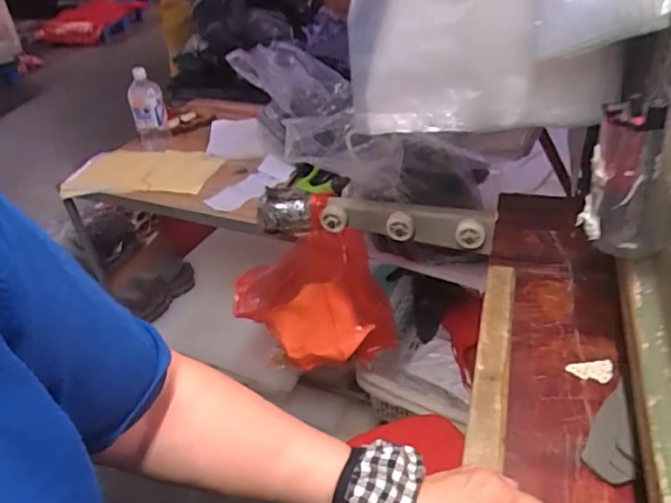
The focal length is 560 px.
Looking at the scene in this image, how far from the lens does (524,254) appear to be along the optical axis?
0.724m

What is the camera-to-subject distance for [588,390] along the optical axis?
544mm

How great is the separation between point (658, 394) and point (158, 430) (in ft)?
1.209

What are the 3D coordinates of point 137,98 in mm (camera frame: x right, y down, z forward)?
(-474, -367, 1336)

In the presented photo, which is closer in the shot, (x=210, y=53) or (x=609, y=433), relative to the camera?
(x=609, y=433)

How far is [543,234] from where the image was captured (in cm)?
75.0

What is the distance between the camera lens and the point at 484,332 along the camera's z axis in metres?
0.584

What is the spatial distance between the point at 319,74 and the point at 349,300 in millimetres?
618

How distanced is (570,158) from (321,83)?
585 millimetres

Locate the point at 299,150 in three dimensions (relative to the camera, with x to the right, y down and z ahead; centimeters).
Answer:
(-7.0, -19.4, 106.9)

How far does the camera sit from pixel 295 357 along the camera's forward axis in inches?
41.66

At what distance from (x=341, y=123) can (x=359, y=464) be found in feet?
2.677

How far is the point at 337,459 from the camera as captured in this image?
1.349ft

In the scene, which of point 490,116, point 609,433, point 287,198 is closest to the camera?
point 609,433

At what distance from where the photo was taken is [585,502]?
459 mm

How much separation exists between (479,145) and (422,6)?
404mm

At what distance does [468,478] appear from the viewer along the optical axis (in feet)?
1.315

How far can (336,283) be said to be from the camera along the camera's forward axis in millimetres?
1063

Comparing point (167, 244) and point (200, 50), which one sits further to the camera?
point (200, 50)

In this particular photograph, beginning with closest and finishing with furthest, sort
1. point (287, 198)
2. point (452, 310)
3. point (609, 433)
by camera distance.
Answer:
point (609, 433) < point (287, 198) < point (452, 310)

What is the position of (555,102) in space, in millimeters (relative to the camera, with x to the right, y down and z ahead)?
(237, -159, 597)

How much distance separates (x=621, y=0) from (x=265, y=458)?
496mm

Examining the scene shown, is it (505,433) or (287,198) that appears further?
(287,198)
